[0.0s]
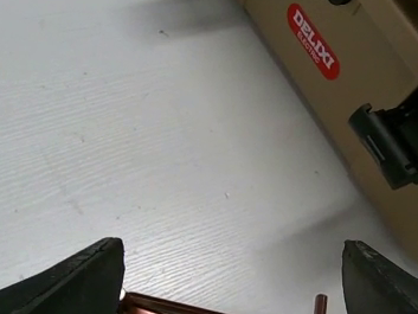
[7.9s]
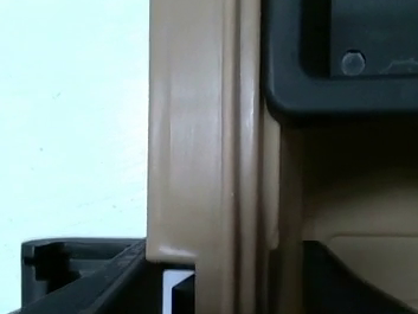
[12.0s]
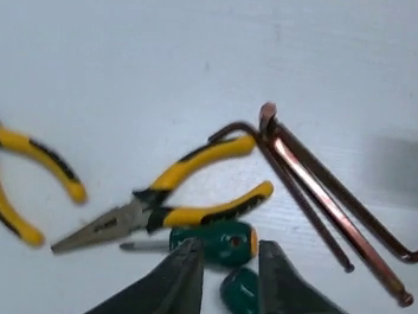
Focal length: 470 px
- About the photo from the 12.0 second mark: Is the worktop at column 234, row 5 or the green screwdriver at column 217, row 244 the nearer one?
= green screwdriver
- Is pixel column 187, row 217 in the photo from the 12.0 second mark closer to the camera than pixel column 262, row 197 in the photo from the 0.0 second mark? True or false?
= True.
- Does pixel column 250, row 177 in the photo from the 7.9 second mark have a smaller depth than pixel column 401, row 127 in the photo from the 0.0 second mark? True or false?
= True.
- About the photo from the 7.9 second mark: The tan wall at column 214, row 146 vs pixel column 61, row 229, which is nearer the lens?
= tan wall at column 214, row 146
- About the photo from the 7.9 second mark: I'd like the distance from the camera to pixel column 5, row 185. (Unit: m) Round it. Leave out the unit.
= 0.31
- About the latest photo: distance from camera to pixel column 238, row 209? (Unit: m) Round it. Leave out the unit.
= 0.34
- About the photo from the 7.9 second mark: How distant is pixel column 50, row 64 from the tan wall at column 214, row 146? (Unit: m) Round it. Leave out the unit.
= 0.23
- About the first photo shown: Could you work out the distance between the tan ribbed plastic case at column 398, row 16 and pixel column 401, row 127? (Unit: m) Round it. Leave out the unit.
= 0.07
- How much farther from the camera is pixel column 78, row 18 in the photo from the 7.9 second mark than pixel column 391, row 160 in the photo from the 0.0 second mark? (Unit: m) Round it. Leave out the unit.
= 0.06
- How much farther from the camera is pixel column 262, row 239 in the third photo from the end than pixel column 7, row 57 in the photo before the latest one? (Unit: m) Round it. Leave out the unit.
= 0.06
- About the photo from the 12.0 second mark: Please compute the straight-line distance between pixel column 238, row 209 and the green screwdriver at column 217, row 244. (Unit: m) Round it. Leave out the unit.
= 0.04
